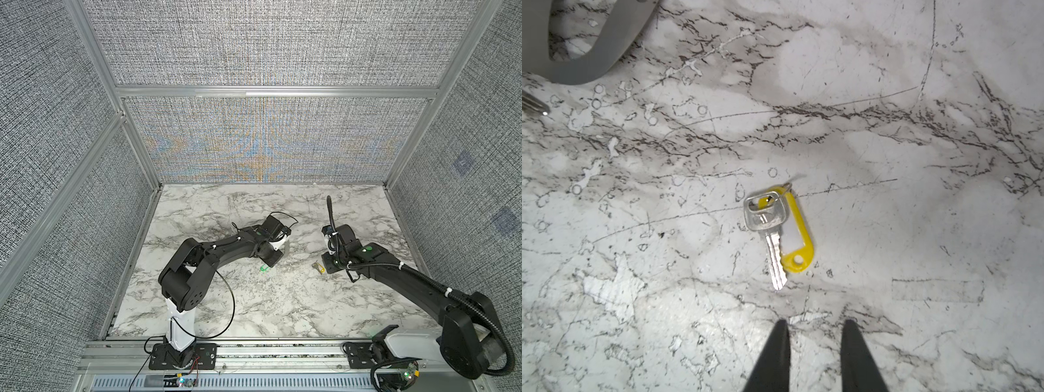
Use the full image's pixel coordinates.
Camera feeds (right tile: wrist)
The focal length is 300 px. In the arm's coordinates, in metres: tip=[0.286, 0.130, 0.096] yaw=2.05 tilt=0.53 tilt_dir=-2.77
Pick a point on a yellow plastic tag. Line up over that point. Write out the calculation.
Yellow plastic tag: at (793, 237)
Going straight down, the gripper lands at: (805, 267)
Gap right in the picture ≈ -0.008 m
Gap up in the picture ≈ 0.017 m
Picture right, in the arm's axes = (cos(yaw), sin(yaw)) = (cos(2.05), sin(2.05)) = (-0.461, 0.887)
Picture up, in the arm's axes = (-sin(yaw), cos(yaw)) = (-0.887, -0.461)
Move = gap right · picture right + gap up · picture up = -0.008 · (-0.461, 0.887) + 0.017 · (-0.887, -0.461) = (-0.011, -0.015) m
New position = tip + move = (0.286, 0.130) + (-0.011, -0.015) = (0.275, 0.115) m
Length of the move = √((-0.011)² + (-0.015)²) = 0.019 m
Lined up before the move (within 0.02 m)? 0.019 < 0.02, so yes
